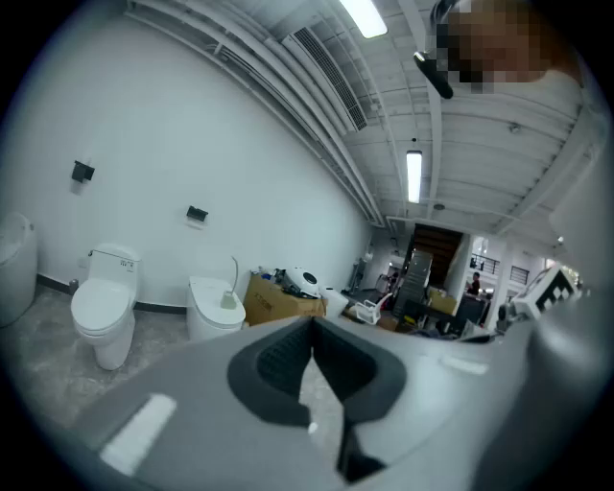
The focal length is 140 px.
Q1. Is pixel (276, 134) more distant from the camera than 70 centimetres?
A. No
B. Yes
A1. B.

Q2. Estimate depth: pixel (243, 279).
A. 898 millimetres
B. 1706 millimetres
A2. B.

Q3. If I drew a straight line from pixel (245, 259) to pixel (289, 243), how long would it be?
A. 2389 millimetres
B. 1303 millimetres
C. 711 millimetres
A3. C.

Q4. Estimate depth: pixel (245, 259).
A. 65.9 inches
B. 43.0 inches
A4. A.

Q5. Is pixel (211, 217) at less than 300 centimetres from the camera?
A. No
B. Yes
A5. B.

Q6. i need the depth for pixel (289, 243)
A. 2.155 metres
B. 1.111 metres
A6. A.

